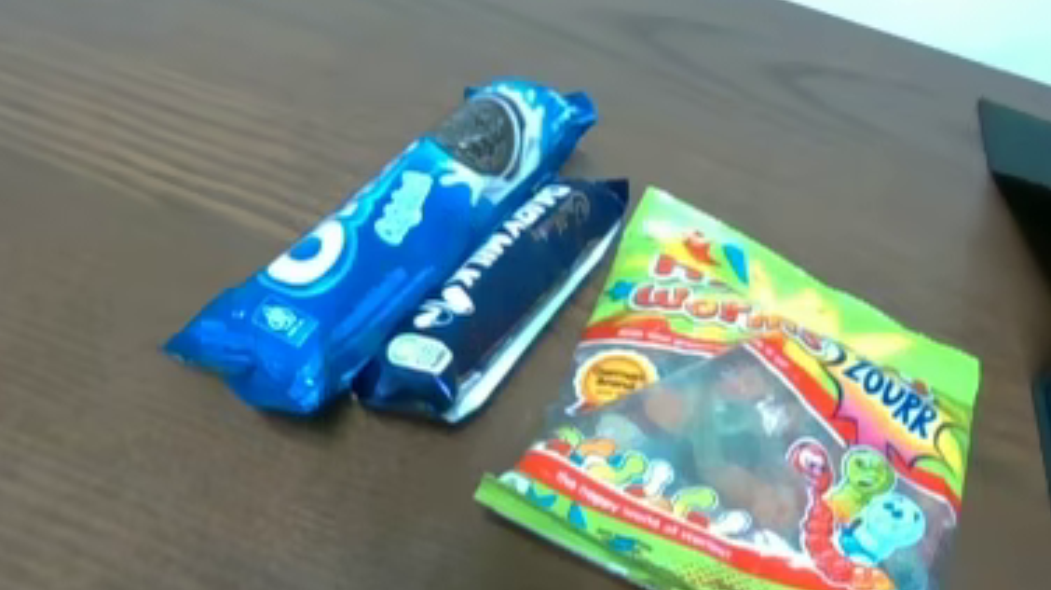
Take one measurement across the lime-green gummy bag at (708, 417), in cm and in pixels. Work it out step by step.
True size ≈ 12.7 cm
Edges: (577, 352), (949, 538)
Size in pixels = √((949 - 577)² + (538 - 352)²) = 416 px
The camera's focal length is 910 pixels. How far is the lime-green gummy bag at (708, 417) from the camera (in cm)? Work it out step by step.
Depth = focal length · true size / size in pixels = 910 · 12.7 / 416 = 27.8 cm
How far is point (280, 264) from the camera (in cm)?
25.9
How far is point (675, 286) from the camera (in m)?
0.315
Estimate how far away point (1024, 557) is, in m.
0.294
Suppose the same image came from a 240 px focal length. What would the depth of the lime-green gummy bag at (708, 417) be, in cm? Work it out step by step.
Depth = focal length · true size / size in pixels = 240 · 12.7 / 416 = 7.3 cm
